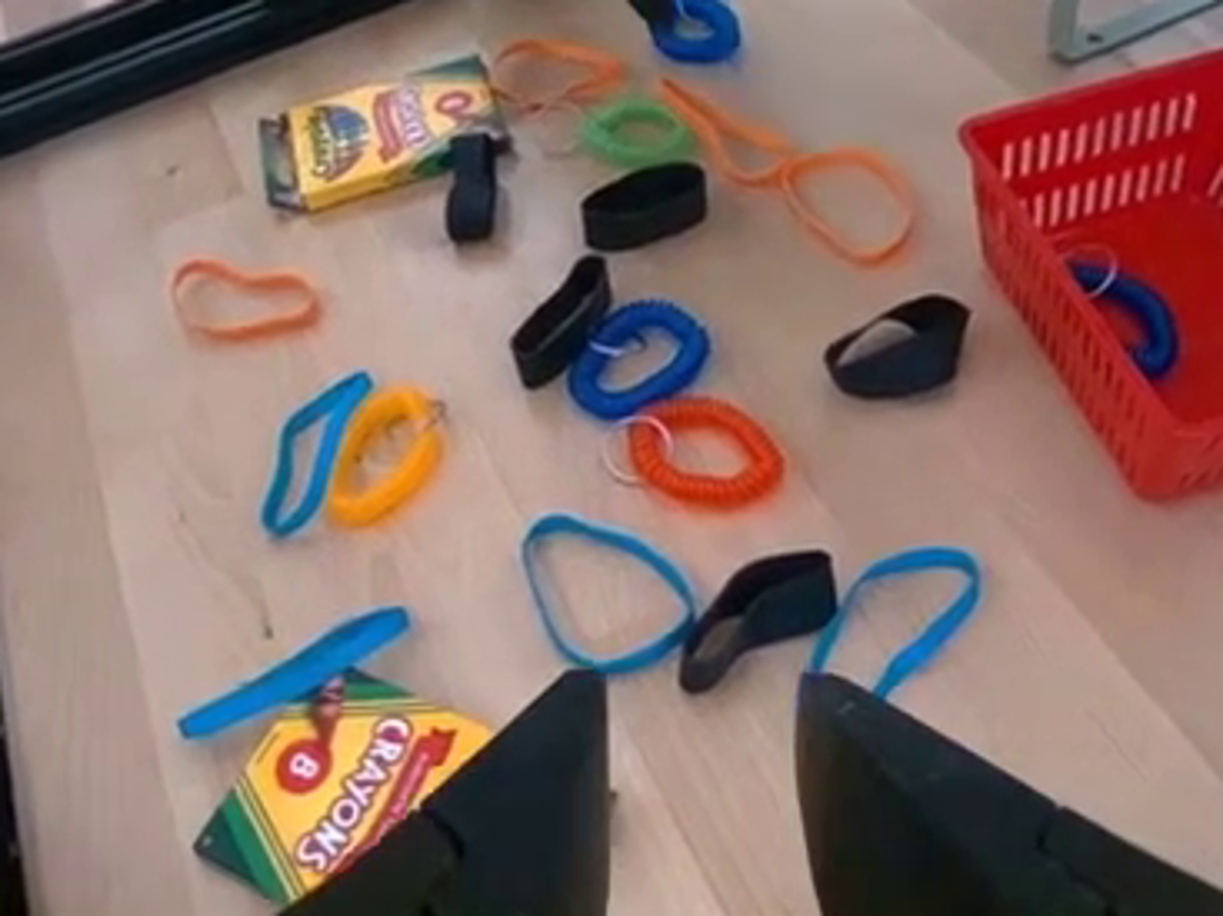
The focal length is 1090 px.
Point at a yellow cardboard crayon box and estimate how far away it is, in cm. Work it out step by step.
Position in the image: (358, 141)
Edges: (263, 171), (496, 101)
Apparent span = sqrt((496 - 263)**2 + (171 - 101)**2) = 243 px
Actual span ~ 11.4 cm
Distance from the camera = focal length * actual span / apparent span = 1090 * 11.4 / 243 = 51.1 cm
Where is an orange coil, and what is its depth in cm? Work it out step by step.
Position in the image: (728, 491)
Edges: (631, 453), (781, 453)
Apparent span = 781 - 631 = 150 px
Actual span ~ 5.3 cm
Distance from the camera = focal length * actual span / apparent span = 1090 * 5.3 / 150 = 38.5 cm
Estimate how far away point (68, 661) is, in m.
0.379
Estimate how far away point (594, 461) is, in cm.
39.3
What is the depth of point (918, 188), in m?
0.450
